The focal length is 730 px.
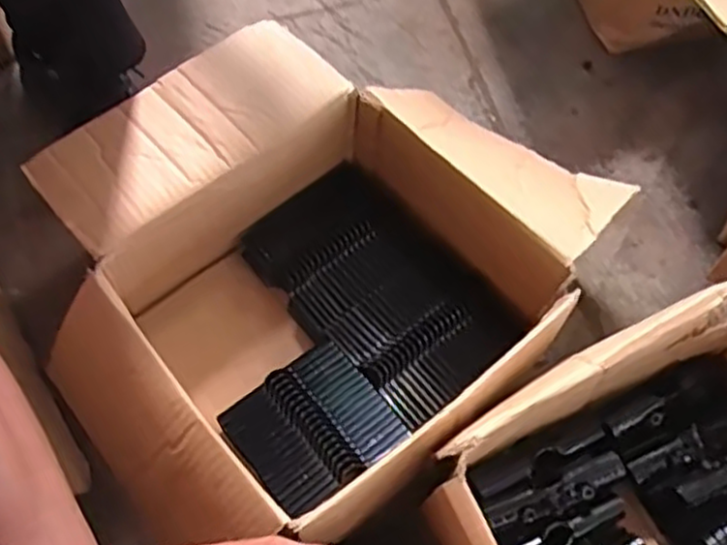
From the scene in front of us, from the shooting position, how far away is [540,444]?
651 millimetres

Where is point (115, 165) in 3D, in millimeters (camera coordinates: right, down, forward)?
(-230, -99, 660)

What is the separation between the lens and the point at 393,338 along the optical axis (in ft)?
2.323

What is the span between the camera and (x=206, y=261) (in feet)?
2.416

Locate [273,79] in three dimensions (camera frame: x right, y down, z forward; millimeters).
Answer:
(-88, -185, 698)

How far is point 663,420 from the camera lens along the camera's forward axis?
0.661 meters

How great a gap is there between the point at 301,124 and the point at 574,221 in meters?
0.266

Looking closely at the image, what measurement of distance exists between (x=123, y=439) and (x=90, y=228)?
186 millimetres

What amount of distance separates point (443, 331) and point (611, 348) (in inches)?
6.17

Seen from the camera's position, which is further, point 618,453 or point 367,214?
point 367,214

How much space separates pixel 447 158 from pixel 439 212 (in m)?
0.053

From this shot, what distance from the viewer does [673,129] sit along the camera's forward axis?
88.4 centimetres

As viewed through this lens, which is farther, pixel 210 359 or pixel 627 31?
pixel 627 31

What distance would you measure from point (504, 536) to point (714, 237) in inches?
16.63

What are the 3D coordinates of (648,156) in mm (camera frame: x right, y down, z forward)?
(326, -134, 870)

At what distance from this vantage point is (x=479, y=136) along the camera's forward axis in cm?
76.1

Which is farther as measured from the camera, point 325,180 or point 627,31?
point 627,31

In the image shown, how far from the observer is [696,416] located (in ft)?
2.192

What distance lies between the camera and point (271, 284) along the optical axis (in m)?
0.739

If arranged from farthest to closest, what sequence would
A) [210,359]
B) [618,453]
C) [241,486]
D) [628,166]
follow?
1. [628,166]
2. [210,359]
3. [618,453]
4. [241,486]

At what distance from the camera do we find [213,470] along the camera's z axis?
21.75 inches

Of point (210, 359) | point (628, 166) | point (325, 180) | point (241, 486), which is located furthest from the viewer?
point (628, 166)

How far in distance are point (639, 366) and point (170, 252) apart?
0.426 meters
